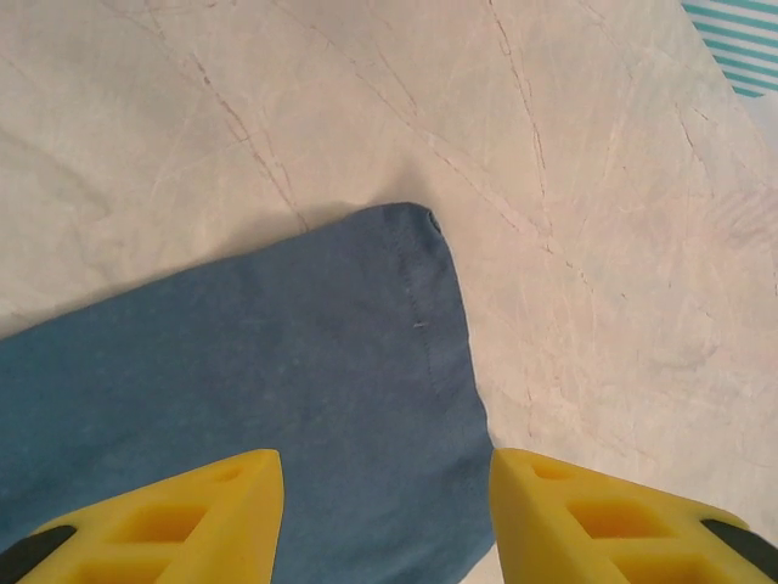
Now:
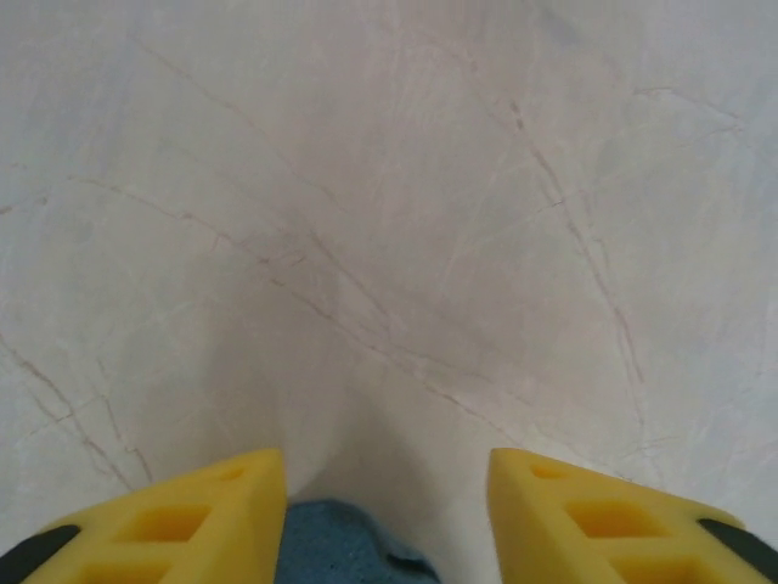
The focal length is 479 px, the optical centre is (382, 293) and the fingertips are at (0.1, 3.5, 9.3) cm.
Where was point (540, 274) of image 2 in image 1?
[495, 95]
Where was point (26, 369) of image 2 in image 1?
[223, 106]
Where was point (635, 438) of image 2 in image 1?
[539, 200]
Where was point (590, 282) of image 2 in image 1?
[521, 104]
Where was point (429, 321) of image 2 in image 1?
[437, 113]
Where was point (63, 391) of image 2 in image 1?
[244, 123]
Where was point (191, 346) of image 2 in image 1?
[312, 107]
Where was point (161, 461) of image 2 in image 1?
[295, 175]
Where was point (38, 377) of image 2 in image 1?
[230, 113]
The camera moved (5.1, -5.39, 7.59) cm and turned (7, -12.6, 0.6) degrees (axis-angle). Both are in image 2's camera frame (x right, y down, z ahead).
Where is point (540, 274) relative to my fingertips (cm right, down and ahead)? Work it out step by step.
Same point in image 1: (495, 95)
Lens distortion: small
With the camera's turn undone = (495, 95) rotated by (-7, 12.6, -0.6) degrees = (605, 146)
Parallax in y = 146 - 274 = -128 px
Pixels from centre = 146 - 293 = -147 px
Depth = (focal length * move down - pixels from centre * move ahead) / parallax = (479 * (-5.39) - (-147) * 7.59) / (-128) = (-2581.81 - (-1115.73)) / (-128) = -1466.08 / (-128) = 11.5 cm
Right of the camera = (x - centre x) * depth / focal length = (540 - 382) * 11.5 / 479 = 3.8 cm
Down from the camera = (y - centre y) * depth / focal length = (274 - 293) * 11.5 / 479 = -0.5 cm
Offset = (right, down, depth) - fingertips = (3.8, -0.5, 11.5) - (0.1, 3.5, 9.3) = (3.7, -4.0, 2.2) cm
Between the fingers? no
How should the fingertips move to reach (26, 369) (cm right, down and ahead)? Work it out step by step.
Same point in image 1: (223, 106)
Lens distortion: small
With the camera's turn undone = (223, 106) rotated by (-7, 12.6, -0.6) degrees = (336, 179)
Parallax in x = 336 - 26 = 310 px
Pixels from centre = 336 - 382 = -46 px
Depth = (focal length * move right - pixels from centre * move ahead) / parallax = (479 * 5.1 - (-46) * 7.59) / 310 = (2442.9 - (-349.14)) / 310 = 2792.04 / 310 = 9.0 cm
Right of the camera = (x - centre x) * depth / focal length = (26 - 382) * 9.0 / 479 = -6.7 cm
Down from the camera = (y - centre y) * depth / focal length = (369 - 293) * 9.0 / 479 = 1.4 cm
Offset = (right, down, depth) - fingertips = (-6.7, 1.4, 9.0) - (0.1, 3.5, 9.3) = (-6.8, -2.1, -0.3) cm
Between the fingers? no
